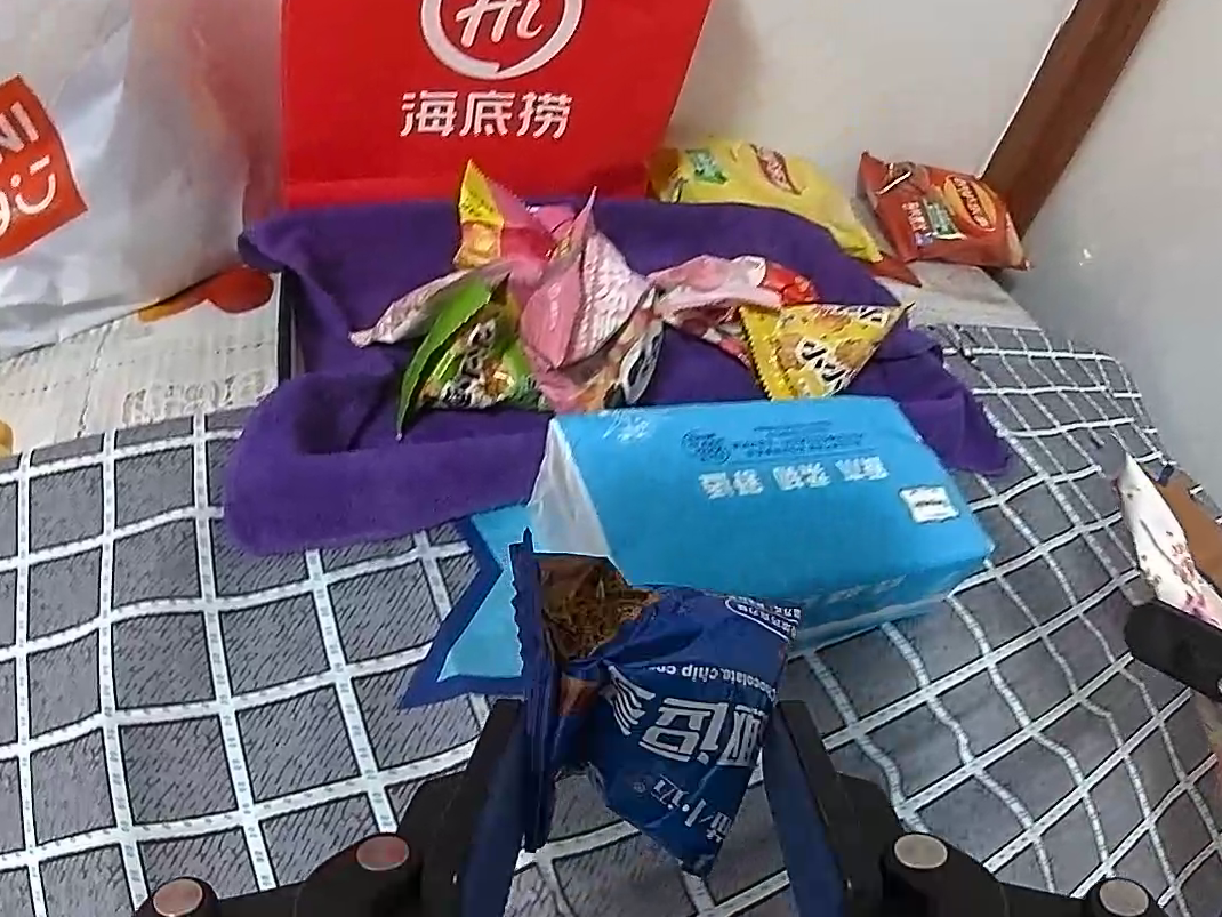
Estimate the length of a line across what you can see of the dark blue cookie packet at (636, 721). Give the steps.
Real size: about 3.9 cm
Edge pixels: (525, 693), (758, 752)
Size in pixels = sqrt((758 - 525)^2 + (752 - 693)^2) = 240 px
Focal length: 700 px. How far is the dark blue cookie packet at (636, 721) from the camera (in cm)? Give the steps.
Distance from the camera = focal length * real size / size in pixels = 700 * 3.9 / 240 = 11.4 cm
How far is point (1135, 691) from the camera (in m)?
0.29
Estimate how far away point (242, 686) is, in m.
0.20
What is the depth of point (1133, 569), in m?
0.35
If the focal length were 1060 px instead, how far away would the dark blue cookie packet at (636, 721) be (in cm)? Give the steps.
Distance from the camera = focal length * real size / size in pixels = 1060 * 3.9 / 240 = 17.2 cm
